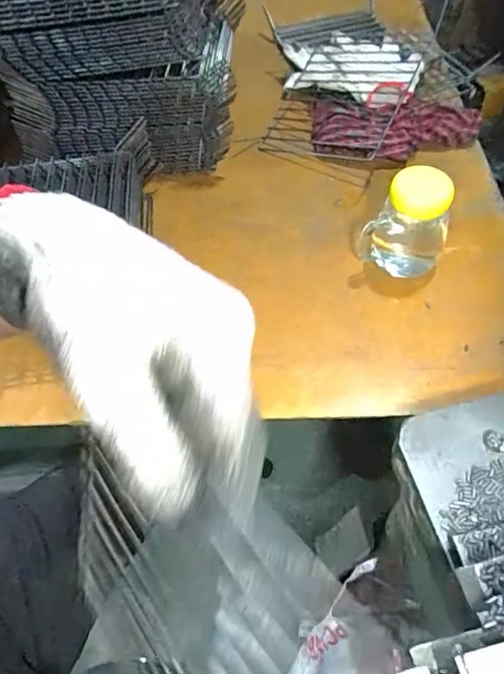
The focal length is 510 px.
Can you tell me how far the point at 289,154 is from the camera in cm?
76.6

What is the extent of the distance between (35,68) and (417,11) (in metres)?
0.77

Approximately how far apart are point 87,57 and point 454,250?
0.52 metres

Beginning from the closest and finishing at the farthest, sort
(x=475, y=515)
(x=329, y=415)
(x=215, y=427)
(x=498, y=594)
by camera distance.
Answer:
1. (x=215, y=427)
2. (x=498, y=594)
3. (x=475, y=515)
4. (x=329, y=415)

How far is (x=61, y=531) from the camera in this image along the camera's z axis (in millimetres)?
472

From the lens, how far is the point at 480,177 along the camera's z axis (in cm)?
72.0

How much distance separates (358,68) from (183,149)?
1.003 ft

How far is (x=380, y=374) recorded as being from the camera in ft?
1.76

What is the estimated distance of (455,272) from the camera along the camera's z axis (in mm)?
615

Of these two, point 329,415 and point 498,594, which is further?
point 329,415

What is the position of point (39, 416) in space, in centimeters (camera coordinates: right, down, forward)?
(-22.2, 8.3, 52.9)

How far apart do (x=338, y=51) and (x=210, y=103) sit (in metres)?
0.28

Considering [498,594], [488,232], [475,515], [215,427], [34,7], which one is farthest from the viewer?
[488,232]

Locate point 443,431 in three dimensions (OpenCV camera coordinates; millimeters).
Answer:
(165, 82, 436)

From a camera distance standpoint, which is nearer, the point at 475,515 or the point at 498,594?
the point at 498,594

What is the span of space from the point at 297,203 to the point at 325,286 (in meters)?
0.17

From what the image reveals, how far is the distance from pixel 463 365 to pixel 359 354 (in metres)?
0.11

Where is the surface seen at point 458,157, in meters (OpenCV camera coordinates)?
(0.299, -0.259, 0.731)

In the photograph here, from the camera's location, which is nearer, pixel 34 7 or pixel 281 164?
pixel 34 7

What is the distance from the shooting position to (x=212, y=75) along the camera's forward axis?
0.64 metres

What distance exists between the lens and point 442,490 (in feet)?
1.34

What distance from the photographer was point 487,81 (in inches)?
76.11

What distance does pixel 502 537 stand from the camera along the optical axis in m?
0.38
